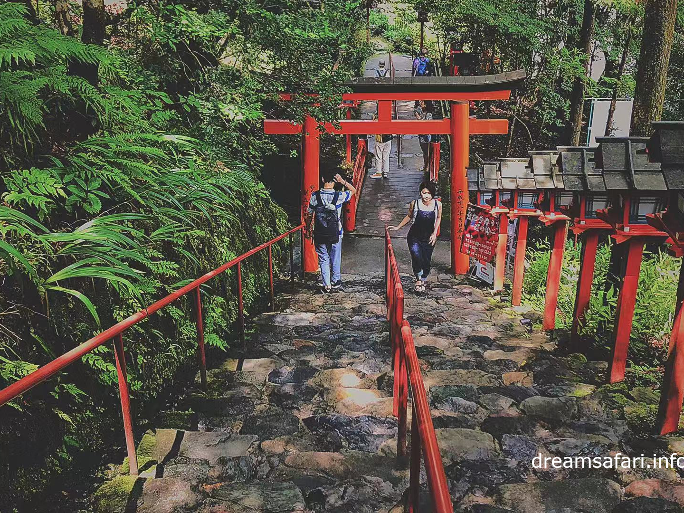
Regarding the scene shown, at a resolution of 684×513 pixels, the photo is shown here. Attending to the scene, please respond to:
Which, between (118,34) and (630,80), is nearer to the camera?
(118,34)

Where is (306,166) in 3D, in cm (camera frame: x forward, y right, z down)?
(1080, -72, -180)

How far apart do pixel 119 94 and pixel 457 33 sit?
17.2 m

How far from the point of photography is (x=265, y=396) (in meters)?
4.15

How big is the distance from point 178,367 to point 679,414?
3587 millimetres

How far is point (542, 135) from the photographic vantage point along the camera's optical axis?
794 inches

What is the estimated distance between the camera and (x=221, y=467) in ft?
9.61

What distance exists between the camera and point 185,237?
4.65 meters

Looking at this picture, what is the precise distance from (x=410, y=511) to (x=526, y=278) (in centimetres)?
729

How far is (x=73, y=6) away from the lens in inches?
305

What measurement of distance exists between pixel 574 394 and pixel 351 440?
202 cm

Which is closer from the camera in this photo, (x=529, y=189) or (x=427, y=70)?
(x=529, y=189)

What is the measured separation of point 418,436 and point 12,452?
1806 millimetres

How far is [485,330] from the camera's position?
656 cm

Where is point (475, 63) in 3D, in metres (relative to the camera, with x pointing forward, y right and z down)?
(18.16, 4.45, -6.43)

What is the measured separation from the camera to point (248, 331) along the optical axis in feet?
19.6

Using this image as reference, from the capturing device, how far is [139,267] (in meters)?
3.84

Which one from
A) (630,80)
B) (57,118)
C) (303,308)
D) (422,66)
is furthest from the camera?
(422,66)

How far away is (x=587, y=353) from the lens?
225 inches

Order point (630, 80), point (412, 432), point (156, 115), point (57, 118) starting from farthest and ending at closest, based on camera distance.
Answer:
point (630, 80) → point (156, 115) → point (57, 118) → point (412, 432)

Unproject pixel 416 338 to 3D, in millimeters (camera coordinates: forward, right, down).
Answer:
(5980, 821, 901)

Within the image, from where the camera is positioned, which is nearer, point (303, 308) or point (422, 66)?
point (303, 308)

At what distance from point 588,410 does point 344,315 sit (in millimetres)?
3415
